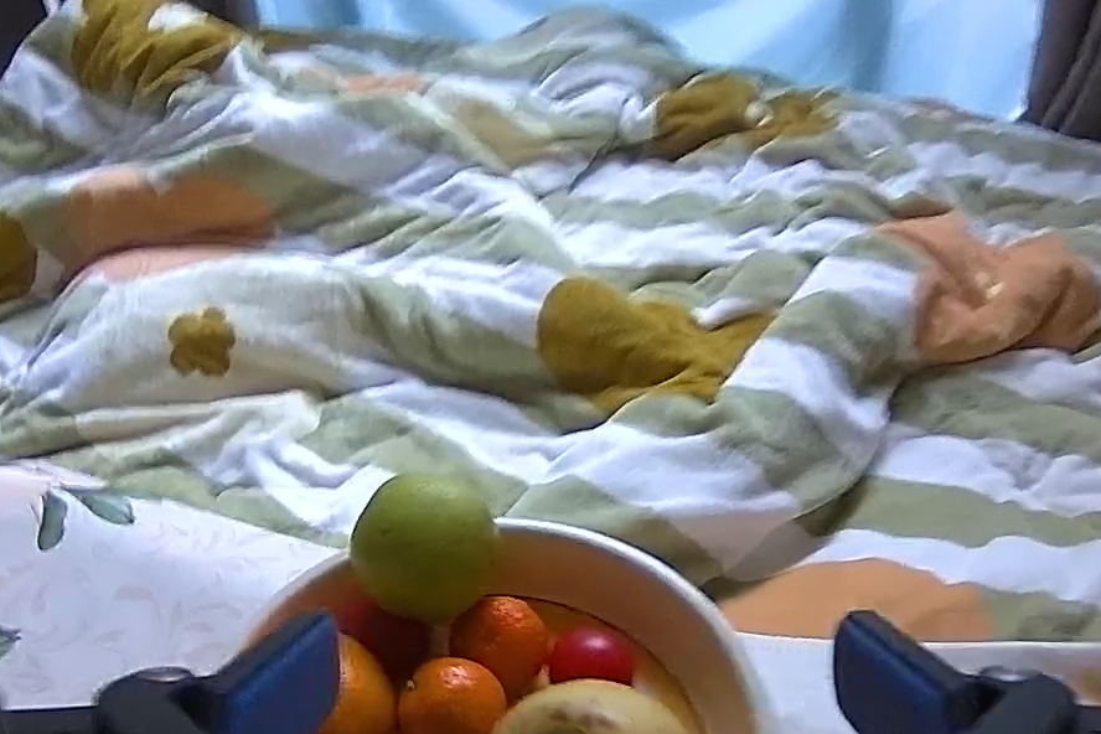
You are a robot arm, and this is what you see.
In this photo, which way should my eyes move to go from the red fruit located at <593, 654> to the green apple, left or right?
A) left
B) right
A)
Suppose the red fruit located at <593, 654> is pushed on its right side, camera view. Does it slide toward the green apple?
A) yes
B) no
A)
